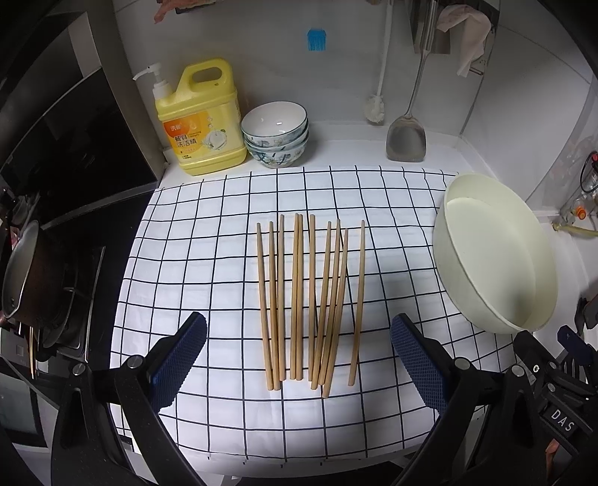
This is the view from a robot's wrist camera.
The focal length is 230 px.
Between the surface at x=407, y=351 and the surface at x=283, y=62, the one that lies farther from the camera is the surface at x=283, y=62.
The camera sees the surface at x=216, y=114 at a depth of 311 millimeters.
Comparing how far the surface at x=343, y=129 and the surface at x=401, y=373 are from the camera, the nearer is the surface at x=401, y=373.
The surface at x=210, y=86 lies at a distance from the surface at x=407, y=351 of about 401 millimeters.
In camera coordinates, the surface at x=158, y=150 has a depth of 404 millimeters.
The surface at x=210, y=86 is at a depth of 273 millimeters.
